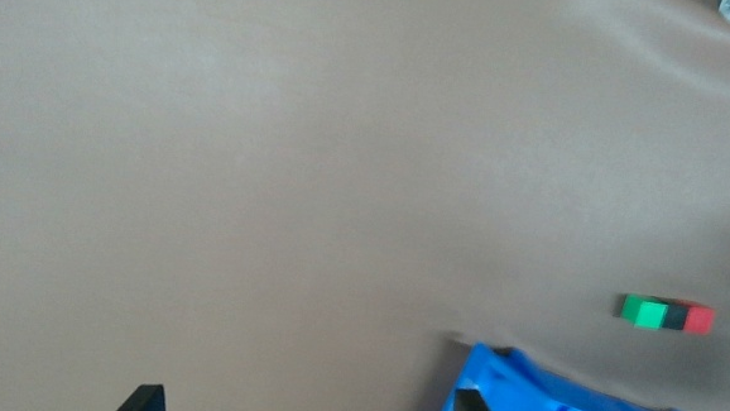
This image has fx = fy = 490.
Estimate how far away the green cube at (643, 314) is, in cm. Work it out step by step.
True size ≈ 4.3 cm
Edge pixels: (640, 327), (648, 296)
Size in the image = sqrt((648 - 640)^2 + (327 - 296)^2) = 32 px
Distance from the camera = focal length * true size / size in the image = 490 * 4.3 / 32 = 65.8 cm
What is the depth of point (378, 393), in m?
0.70
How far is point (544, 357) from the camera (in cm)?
69.0
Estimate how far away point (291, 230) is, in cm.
65.6
